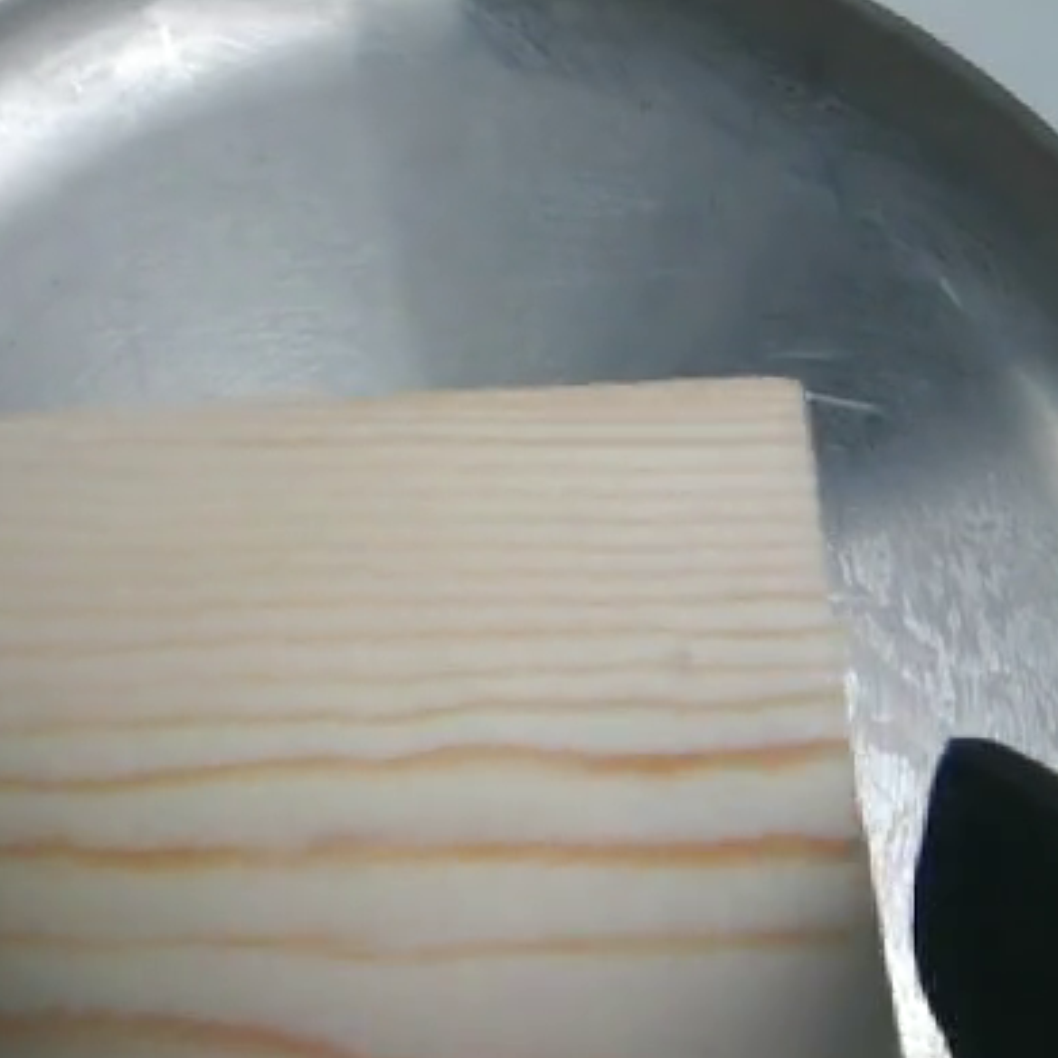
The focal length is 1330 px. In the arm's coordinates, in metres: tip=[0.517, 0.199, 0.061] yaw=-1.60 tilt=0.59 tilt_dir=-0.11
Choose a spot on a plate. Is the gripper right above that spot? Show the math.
Plate: at (183, 161)
Going straight down, the gripper lands at: (430, 900)
Gap right in the image ≈ -0.035 m
Gap up in the image ≈ 0.113 m
Image right, in the arm's axes = (cos(yaw), sin(yaw)) = (cos(-1.60), sin(-1.60)) = (-0.029, -1.000)
Image up, in the arm's axes = (-sin(yaw), cos(yaw)) = (1.000, -0.029)
Move = gap right × image right + gap up × image up = -0.035 × (-0.029, -1.000) + 0.113 × (1.000, -0.029) = (0.114, 0.032) m
New position = tip + move = (0.517, 0.199) + (0.114, 0.032) = (0.631, 0.231) m
Distance to move = √(0.114² + 0.032²) = 0.118 m
Lined up (within 0.02 m)? 0.118 ≥ 0.02, so no
